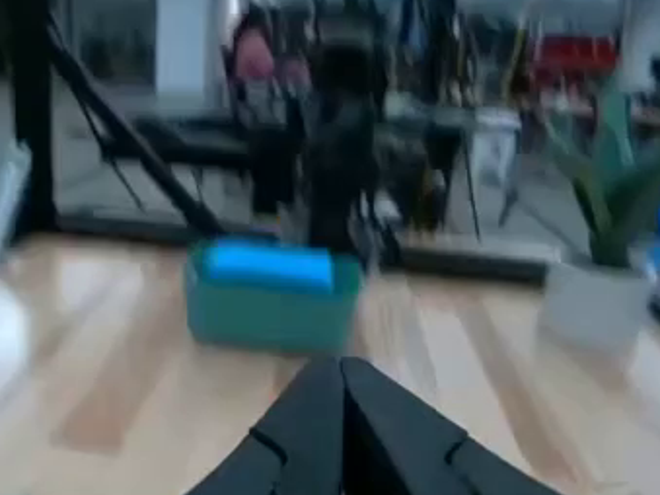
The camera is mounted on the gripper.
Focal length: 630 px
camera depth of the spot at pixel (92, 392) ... 439 millimeters.
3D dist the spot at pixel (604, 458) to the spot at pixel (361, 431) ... 425 millimeters.
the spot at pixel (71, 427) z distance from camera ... 398 millimeters.
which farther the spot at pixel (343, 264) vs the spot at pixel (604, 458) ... The spot at pixel (343, 264).
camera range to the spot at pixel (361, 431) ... 82 millimeters.
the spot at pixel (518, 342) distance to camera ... 619 millimeters.
